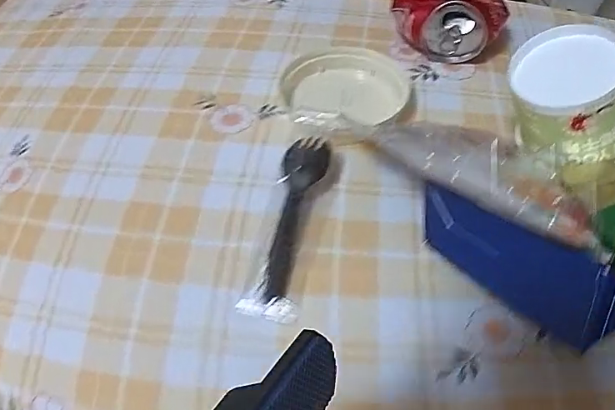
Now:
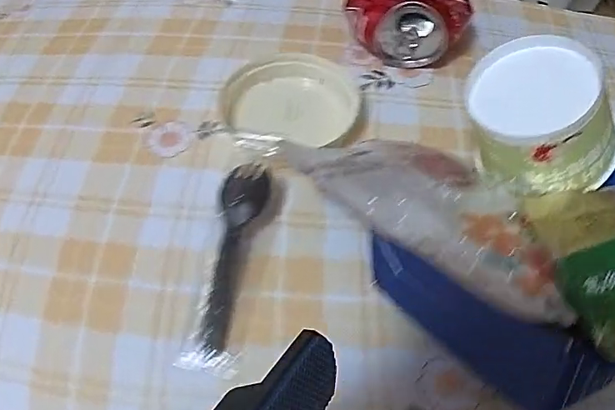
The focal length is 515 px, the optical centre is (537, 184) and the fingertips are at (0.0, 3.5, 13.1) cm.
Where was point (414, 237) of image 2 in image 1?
[466, 187]
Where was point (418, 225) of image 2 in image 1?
[469, 181]
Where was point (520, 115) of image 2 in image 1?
[558, 91]
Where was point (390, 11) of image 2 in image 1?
[434, 10]
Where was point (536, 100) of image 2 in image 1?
[570, 79]
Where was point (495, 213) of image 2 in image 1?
[536, 178]
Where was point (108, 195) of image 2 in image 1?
[173, 165]
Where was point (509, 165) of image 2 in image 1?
[548, 136]
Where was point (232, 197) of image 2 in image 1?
[294, 164]
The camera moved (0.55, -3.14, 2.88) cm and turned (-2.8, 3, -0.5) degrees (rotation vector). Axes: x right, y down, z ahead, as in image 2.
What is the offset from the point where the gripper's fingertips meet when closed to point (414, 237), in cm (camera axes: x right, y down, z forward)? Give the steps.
Match in image 1: (466, 187)
Lens distortion: small
With the camera's turn undone = (466, 187) rotated by (2.8, -3, 0.5) degrees = (438, 161)
Disparity in y = 161 − 237 = -76 px
Pixels from centre = 161 − 184 = -23 px
Depth = (focal length × move down − pixels from centre × move ahead) ÷ disparity = (515 × (-3.14) − (-23) × 2.88) ÷ (-76) = (-1617.1 − (-66.24)) ÷ (-76) = -1550.86 ÷ (-76) = 20.4 cm
Right of the camera = (x − centre x) × depth ÷ focal length = (414 − 537) × 20.4 ÷ 515 = -4.9 cm
Down from the camera = (y − centre y) × depth ÷ focal length = (237 − 184) × 20.4 ÷ 515 = 2.1 cm
Offset = (right, down, depth) − fingertips = (-4.9, 2.1, 20.4) − (0.0, 3.5, 13.1) = (-4.9, -1.4, 7.3) cm
If I closed now, would that point be between the fingertips? no
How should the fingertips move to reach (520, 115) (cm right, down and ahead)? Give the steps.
Match in image 1: (558, 91)
Lens distortion: small
With the camera's turn undone = (558, 91) rotated by (2.8, -3, 0.5) degrees = (532, 65)
Disparity in y = 65 − 115 = -50 px
Pixels from centre = 65 − 184 = -119 px
Depth = (focal length × move down − pixels from centre × move ahead) ÷ disparity = (515 × (-3.14) − (-119) × 2.88) ÷ (-50) = (-1617.1 − (-342.72)) ÷ (-50) = -1274.38 ÷ (-50) = 25.5 cm
Right of the camera = (x − centre x) × depth ÷ focal length = (520 − 537) × 25.5 ÷ 515 = -0.8 cm
Down from the camera = (y − centre y) × depth ÷ focal length = (115 − 184) × 25.5 ÷ 515 = -3.4 cm
Offset = (right, down, depth) − fingertips = (-0.8, -3.4, 25.5) − (0.0, 3.5, 13.1) = (-0.8, -6.9, 12.4) cm
If I closed now, would that point be between the fingertips? no
